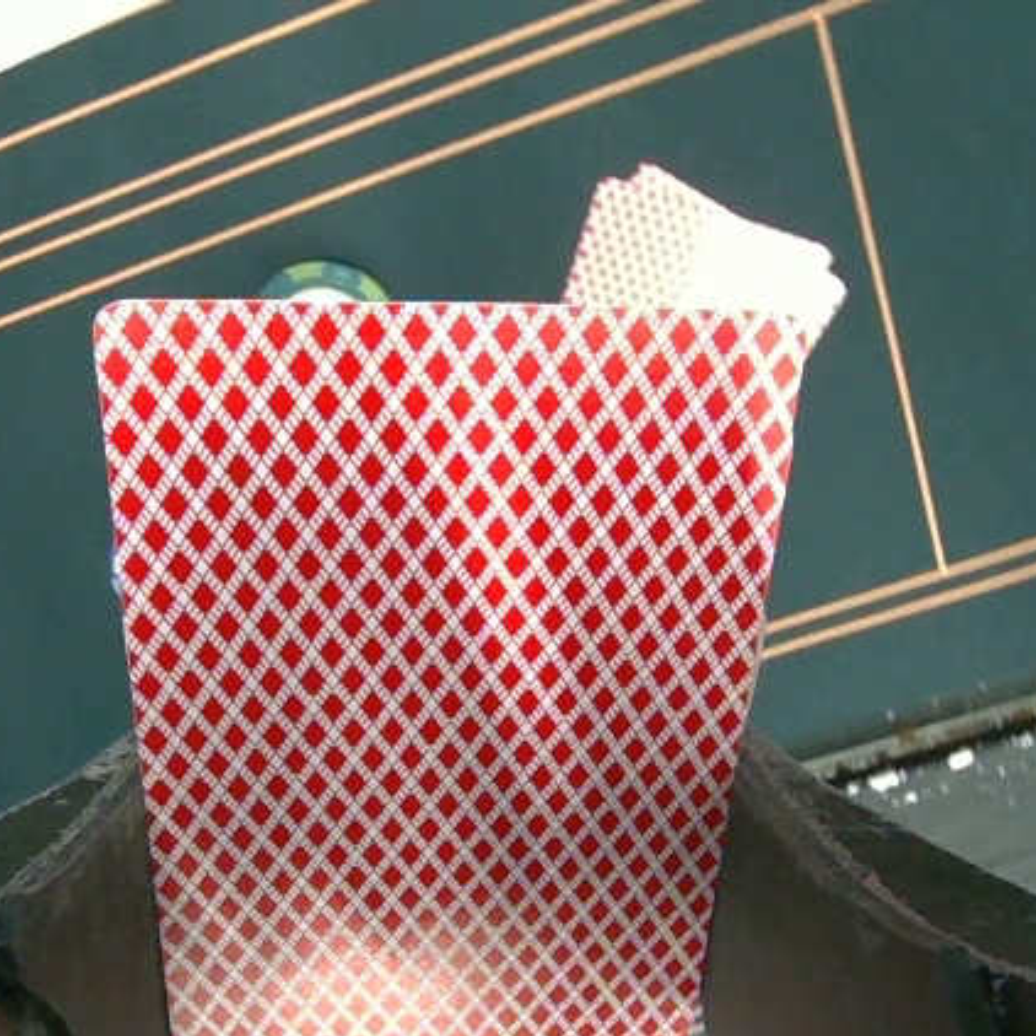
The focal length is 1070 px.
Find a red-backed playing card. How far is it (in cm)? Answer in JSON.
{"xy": [443, 664], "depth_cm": 10.4}
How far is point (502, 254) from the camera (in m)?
0.275
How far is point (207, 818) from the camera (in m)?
0.109
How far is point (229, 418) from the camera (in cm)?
9.3
